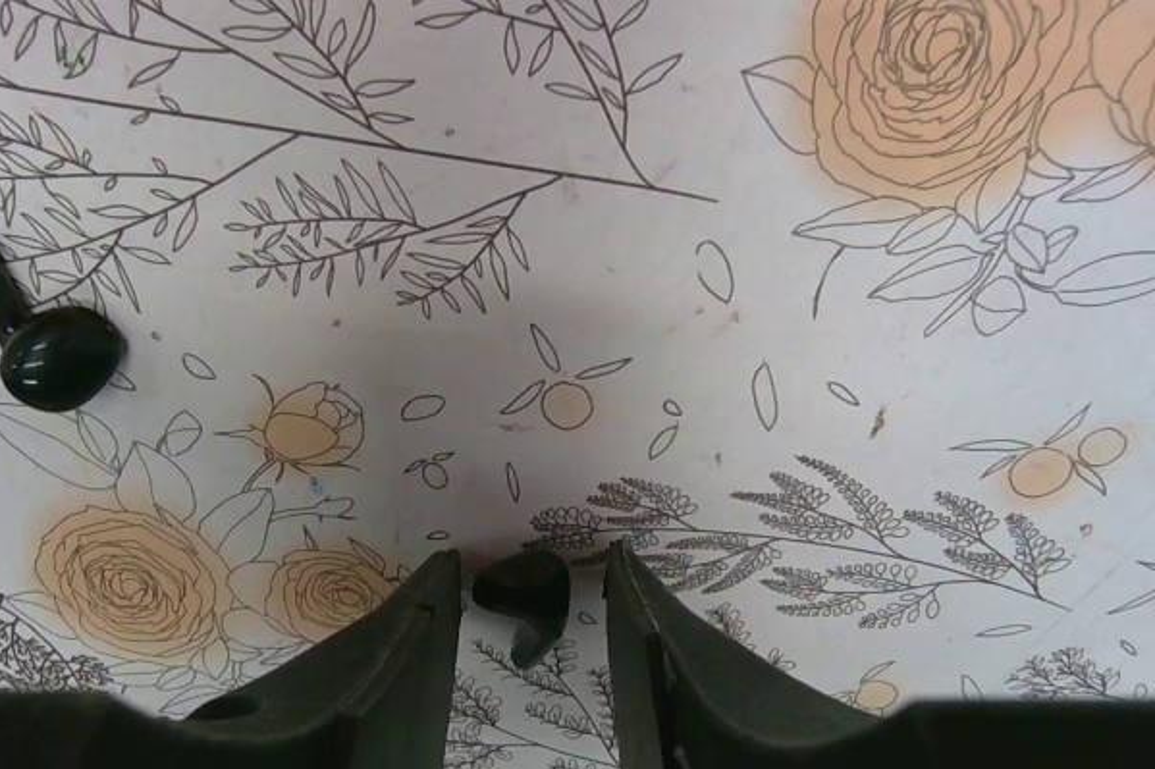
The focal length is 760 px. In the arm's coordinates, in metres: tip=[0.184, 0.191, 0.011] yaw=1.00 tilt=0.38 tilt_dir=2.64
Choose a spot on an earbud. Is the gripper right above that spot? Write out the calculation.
Earbud: pixel (64, 351)
Going straight down, the gripper lands at: (531, 568)
Offset right in the picture ≈ -0.074 m
Offset up in the picture ≈ 0.048 m
Picture right, in the arm's axes = (cos(yaw), sin(yaw)) = (cos(1.00), sin(1.00)) = (0.540, 0.841)
Picture up, in the arm's axes = (-sin(yaw), cos(yaw)) = (-0.841, 0.540)
Move = offset right * picture right + offset up * picture up = -0.074 * (0.540, 0.841) + 0.048 * (-0.841, 0.540) = (-0.080, -0.036) m
Target = tip + move = (0.184, 0.191) + (-0.080, -0.036) = (0.104, 0.155) m
Distance to move = sqrt((-0.080)^2 + (-0.036)^2) = 0.088 m
Lined up (within 0.02 m)? 0.088 >= 0.02, so no
